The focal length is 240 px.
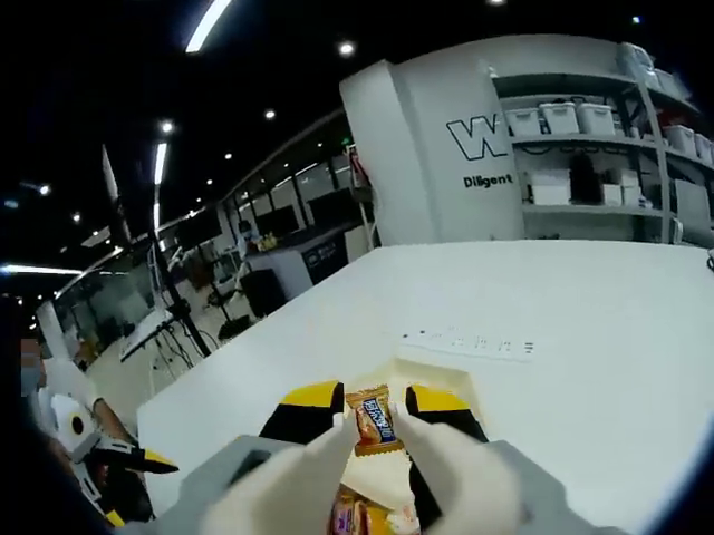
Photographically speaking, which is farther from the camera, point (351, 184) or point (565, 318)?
point (351, 184)

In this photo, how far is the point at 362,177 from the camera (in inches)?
94.85

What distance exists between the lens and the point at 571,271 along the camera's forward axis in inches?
17.79

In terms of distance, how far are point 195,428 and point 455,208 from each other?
2.65 m

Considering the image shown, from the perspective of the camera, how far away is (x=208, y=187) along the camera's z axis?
435.5 cm

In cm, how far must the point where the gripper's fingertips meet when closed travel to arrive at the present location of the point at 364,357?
30.5

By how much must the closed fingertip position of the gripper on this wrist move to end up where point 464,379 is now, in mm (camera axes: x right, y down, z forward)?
(111, 77, 142)

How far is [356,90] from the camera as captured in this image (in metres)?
2.03

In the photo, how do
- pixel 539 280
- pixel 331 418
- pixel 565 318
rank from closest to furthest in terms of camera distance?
pixel 331 418
pixel 565 318
pixel 539 280

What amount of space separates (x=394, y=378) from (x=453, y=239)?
2.44 meters

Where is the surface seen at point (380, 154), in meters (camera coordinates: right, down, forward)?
(0.112, -1.333, 2.281)

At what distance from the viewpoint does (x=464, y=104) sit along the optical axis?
1.78 m

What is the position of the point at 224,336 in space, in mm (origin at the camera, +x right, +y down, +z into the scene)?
(-1804, 714, 2457)

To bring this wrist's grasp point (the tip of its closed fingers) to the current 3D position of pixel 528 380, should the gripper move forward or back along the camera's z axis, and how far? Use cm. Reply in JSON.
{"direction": "forward", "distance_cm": 12.6}

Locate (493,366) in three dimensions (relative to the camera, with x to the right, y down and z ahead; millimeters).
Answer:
(186, 133, 305)

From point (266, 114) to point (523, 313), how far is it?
414.5 cm

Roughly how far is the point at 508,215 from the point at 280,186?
4.00 metres

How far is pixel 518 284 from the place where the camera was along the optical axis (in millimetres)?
488

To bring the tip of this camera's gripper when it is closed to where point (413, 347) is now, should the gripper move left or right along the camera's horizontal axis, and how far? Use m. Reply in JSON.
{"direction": "right", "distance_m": 0.066}

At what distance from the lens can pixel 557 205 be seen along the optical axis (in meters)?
1.35

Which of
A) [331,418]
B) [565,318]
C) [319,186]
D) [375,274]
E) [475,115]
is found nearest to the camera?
[331,418]

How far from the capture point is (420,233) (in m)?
2.47

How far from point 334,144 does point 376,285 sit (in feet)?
10.95

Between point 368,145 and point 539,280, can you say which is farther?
point 368,145

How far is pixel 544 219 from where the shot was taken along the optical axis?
173.1 centimetres

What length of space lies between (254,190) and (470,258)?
518.3 cm
